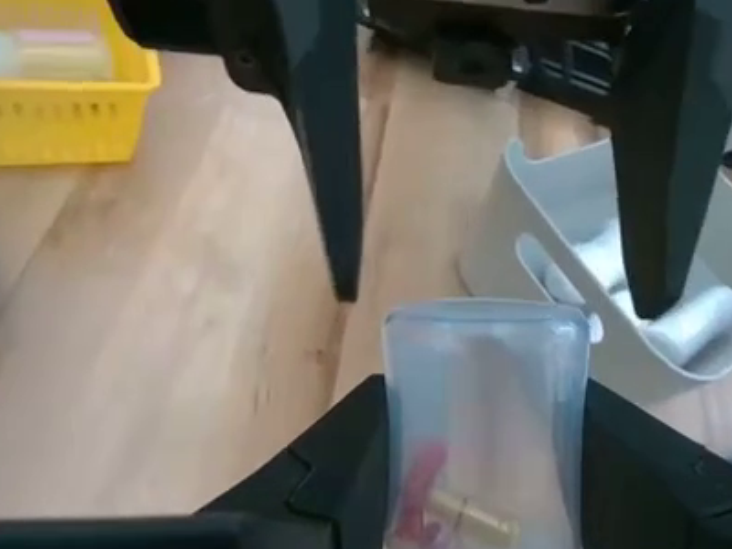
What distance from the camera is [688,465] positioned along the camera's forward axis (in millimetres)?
66

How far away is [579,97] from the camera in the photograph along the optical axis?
1.447ft

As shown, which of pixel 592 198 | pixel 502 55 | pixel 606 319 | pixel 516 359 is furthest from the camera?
pixel 592 198

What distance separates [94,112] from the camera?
0.881 ft

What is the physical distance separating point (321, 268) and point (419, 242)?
0.060 metres

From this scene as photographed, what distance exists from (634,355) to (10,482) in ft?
0.765

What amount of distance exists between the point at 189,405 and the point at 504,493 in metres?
0.183

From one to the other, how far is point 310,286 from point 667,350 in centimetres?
18.8

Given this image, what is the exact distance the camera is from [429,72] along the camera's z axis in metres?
0.420

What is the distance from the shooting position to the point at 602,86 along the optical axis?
439 mm

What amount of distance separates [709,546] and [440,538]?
0.045 metres

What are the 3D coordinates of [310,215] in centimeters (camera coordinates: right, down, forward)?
(-2.8, -3.1, 31.8)

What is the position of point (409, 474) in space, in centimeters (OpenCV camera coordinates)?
(0.7, 3.1, 9.1)

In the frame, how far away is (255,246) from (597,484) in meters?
0.239

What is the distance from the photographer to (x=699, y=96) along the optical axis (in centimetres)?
9.3

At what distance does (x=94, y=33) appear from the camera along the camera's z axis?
0.985 feet

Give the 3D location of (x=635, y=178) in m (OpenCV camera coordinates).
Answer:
(0.051, -0.018, 0.108)

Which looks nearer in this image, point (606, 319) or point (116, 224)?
point (606, 319)

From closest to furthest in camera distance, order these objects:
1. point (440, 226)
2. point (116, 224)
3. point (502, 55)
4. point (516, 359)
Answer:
point (516, 359) → point (502, 55) → point (116, 224) → point (440, 226)

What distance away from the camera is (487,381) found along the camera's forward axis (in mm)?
88

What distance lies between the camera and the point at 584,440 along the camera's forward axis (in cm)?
8.4

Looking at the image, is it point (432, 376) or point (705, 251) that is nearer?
point (432, 376)

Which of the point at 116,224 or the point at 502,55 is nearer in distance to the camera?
the point at 502,55
